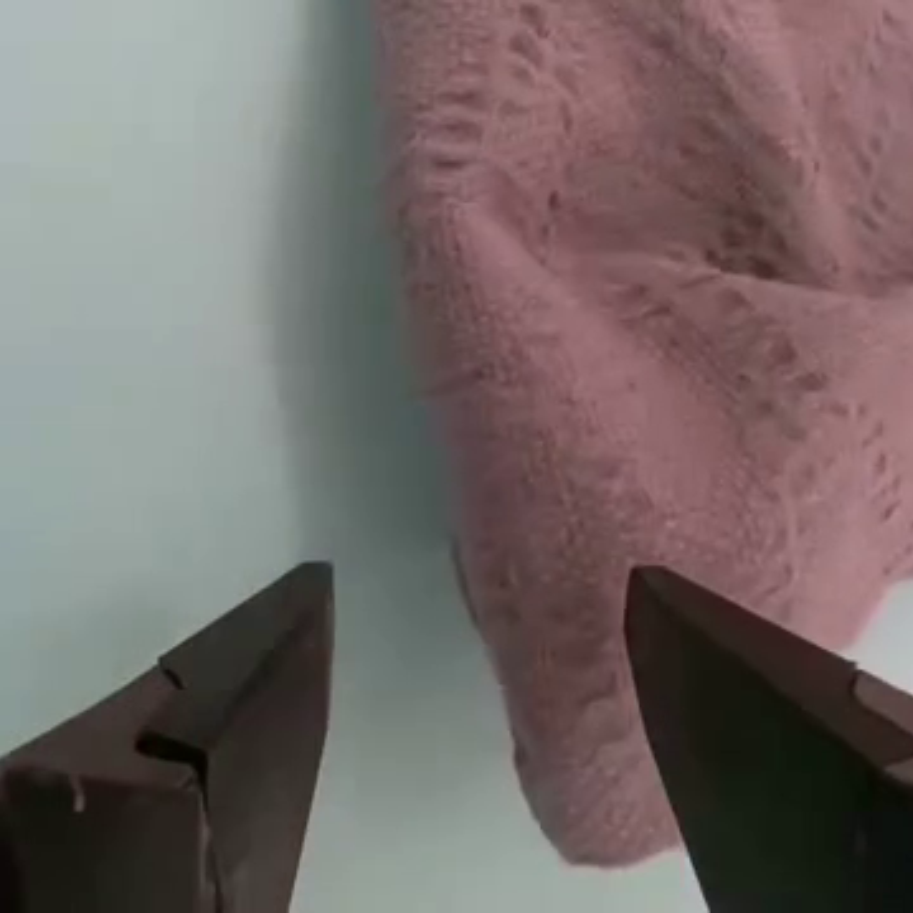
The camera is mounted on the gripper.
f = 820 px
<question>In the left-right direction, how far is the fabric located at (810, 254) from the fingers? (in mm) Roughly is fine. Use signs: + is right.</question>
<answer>83</answer>
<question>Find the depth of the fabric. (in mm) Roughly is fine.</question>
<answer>184</answer>
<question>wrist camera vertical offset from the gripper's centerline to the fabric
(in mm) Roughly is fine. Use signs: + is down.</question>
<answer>-34</answer>
